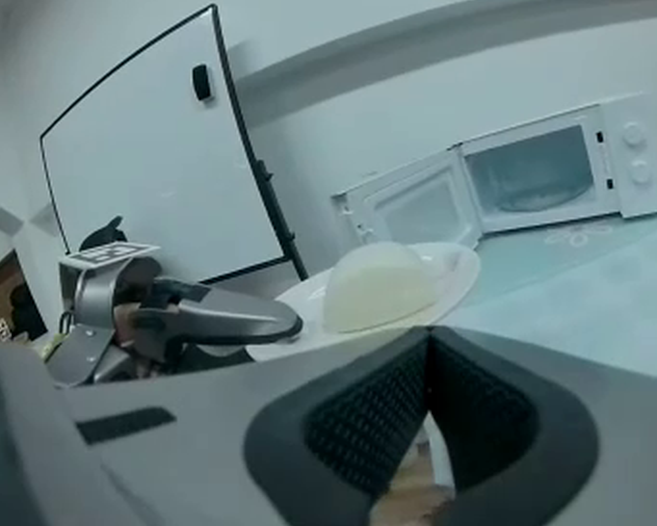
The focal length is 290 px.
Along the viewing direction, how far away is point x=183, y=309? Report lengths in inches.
Close to 7.6 inches.

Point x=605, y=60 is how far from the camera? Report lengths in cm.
Looks like 64.8 centimetres.

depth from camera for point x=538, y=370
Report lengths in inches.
About 2.7 inches.

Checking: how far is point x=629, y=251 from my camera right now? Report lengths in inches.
Roughly 12.9 inches.

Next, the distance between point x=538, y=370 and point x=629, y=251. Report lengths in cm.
Best guess: 50.7 centimetres.

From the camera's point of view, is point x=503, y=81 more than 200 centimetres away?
Nope

